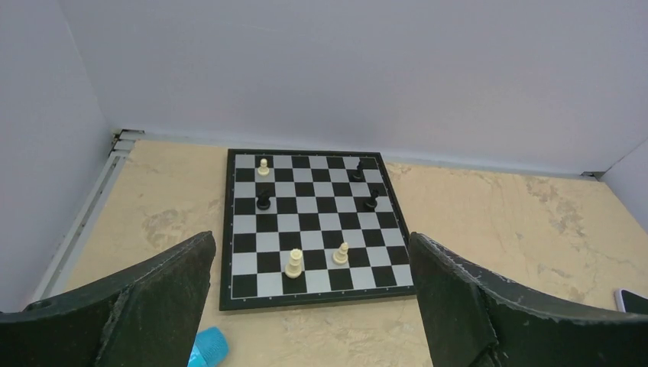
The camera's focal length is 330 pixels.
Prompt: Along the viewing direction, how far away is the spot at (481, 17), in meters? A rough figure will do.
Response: 0.53 m

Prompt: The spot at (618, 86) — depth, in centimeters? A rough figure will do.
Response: 65 cm

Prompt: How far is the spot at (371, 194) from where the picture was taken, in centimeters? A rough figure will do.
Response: 60 cm

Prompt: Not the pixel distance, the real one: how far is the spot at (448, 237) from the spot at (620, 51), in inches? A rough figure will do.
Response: 18 in

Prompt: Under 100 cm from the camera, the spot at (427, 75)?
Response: yep

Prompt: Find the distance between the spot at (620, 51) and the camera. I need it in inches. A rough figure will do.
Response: 23 in

